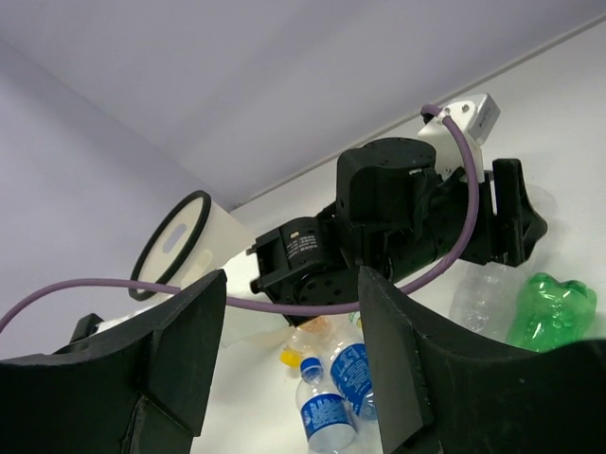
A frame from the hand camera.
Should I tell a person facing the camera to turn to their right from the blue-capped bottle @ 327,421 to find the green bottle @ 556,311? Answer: No.
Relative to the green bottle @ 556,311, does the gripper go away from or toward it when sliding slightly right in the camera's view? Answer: Toward.
